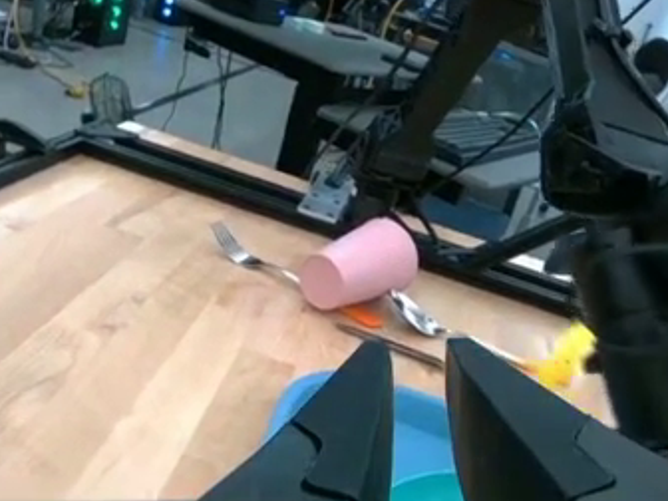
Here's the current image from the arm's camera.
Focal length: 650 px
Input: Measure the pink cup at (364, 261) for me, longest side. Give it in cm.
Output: 12.3
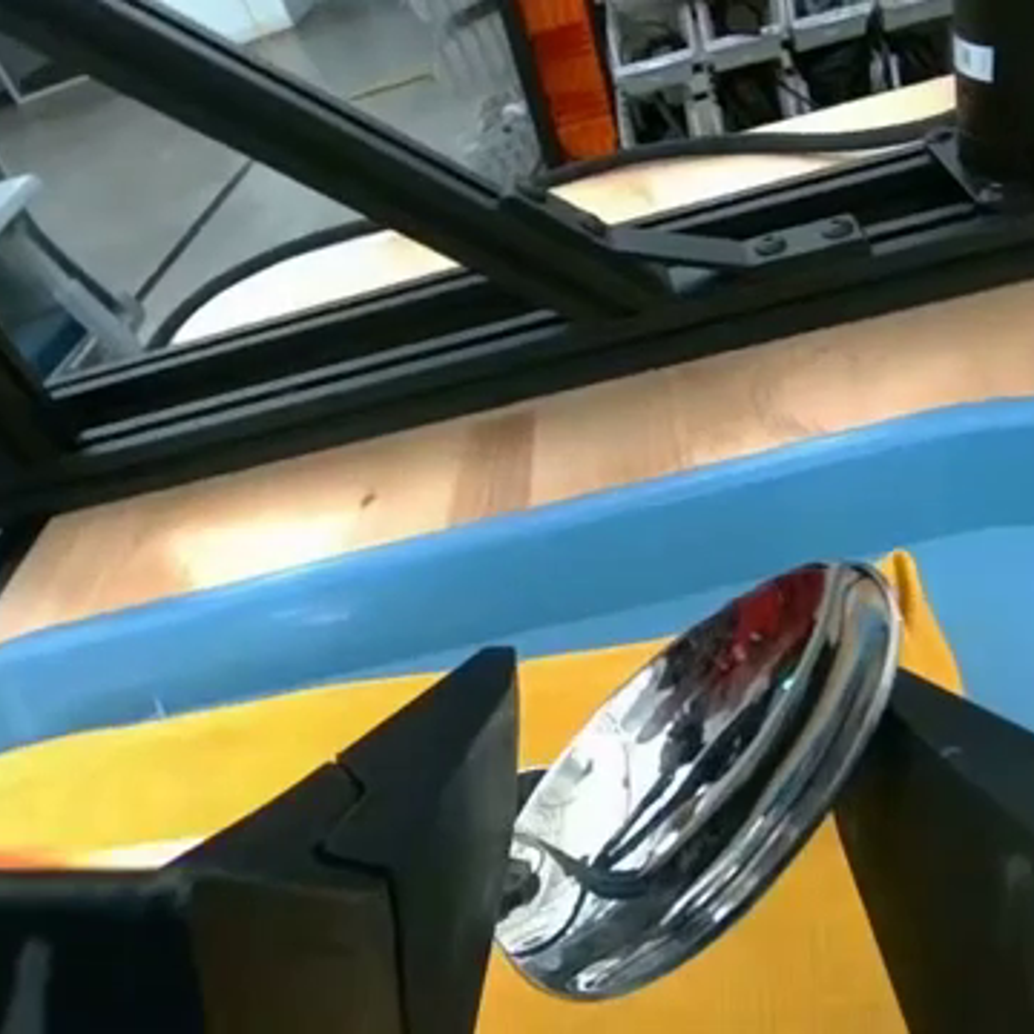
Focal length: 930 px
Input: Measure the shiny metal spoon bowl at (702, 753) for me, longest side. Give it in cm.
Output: 5.2
